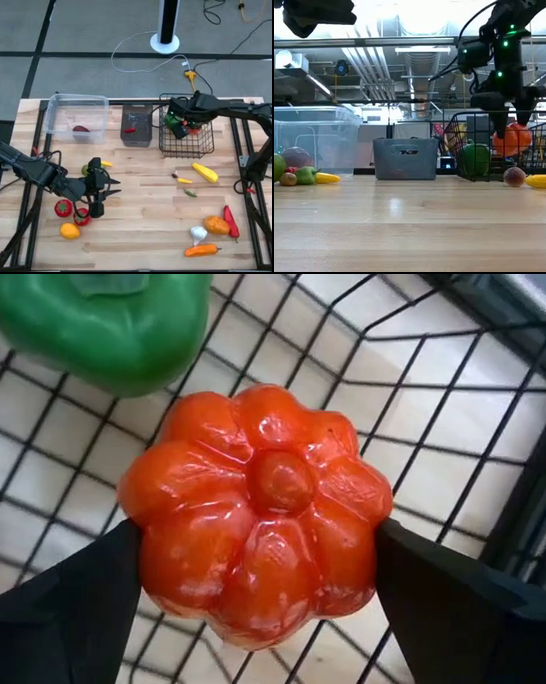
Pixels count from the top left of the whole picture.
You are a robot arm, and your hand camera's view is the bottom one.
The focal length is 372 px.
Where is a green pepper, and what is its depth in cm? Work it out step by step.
Position in the image: (102, 320)
Edges: (2, 336), (205, 336)
Apparent span = 205 − 2 = 203 px
Actual span ≈ 6.5 cm
Depth = focal length × actual span / apparent span = 372 × 6.5 / 203 = 11.9 cm
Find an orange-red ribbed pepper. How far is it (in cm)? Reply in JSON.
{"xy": [256, 511], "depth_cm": 9.7}
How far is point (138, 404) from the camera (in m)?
0.190
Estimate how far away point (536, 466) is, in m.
0.253
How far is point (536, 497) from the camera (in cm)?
24.8
